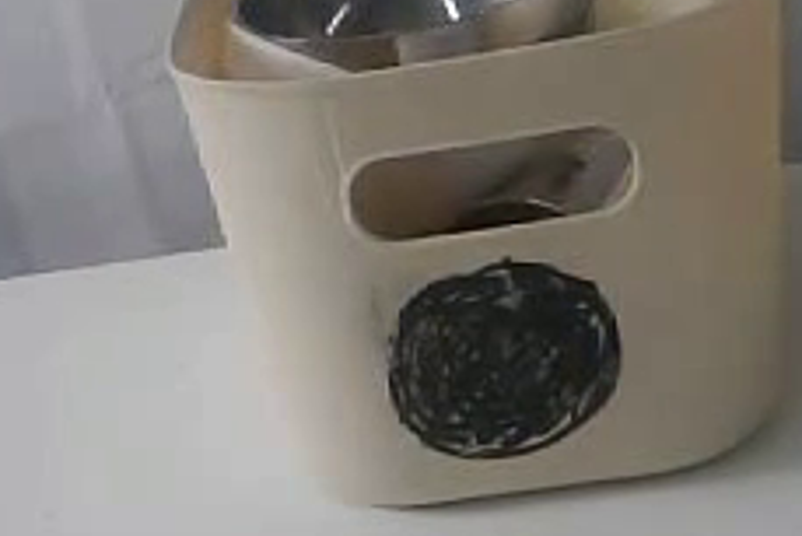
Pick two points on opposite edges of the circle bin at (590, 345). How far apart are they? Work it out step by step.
Actual span ≈ 15.6 cm
Opposite edges: (224, 231), (778, 126)
Span in pixels = √((778 − 224)² + (231 − 126)²) = 564 px
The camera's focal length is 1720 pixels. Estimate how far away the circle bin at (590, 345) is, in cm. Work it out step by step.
Distance from the camera = focal length × actual span ÷ span in pixels = 1720 × 15.6 ÷ 564 = 47.6 cm
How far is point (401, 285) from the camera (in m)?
0.477
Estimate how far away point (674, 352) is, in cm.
48.7
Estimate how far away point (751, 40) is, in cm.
45.0
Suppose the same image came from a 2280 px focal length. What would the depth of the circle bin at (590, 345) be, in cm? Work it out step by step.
Distance from the camera = focal length × actual span ÷ span in pixels = 2280 × 15.6 ÷ 564 = 63.1 cm
